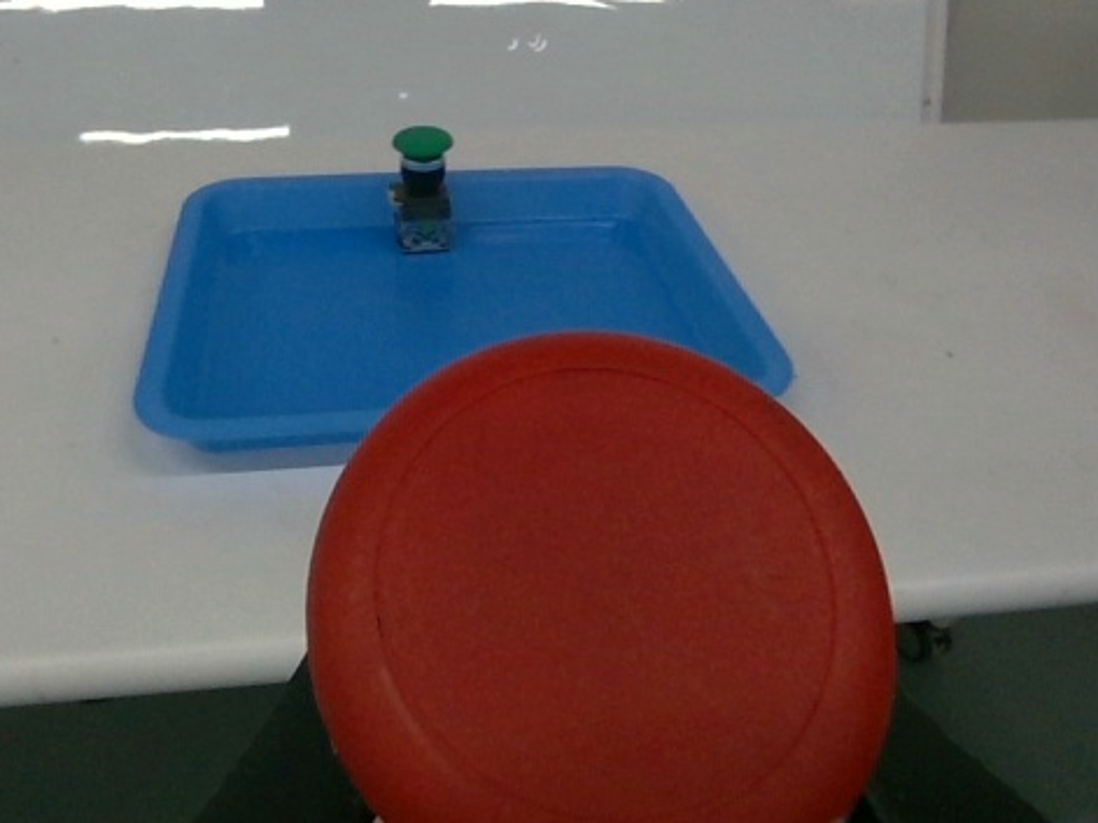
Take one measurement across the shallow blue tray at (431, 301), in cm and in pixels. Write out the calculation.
Real span ≈ 32.6 cm
Edge pixels: (154, 319), (738, 283)
Apparent span = √((738 - 154)² + (319 - 283)²) = 585 px
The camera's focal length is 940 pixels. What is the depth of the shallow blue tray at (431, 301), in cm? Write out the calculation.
Depth = focal length × real span / apparent span = 940 × 32.6 / 585 = 52.4 cm
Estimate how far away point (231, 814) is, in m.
0.061
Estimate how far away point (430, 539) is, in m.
0.061
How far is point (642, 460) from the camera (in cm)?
6.4
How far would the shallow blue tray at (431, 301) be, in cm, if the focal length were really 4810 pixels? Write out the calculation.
Depth = focal length × real span / apparent span = 4810 × 32.6 / 585 = 268.0 cm
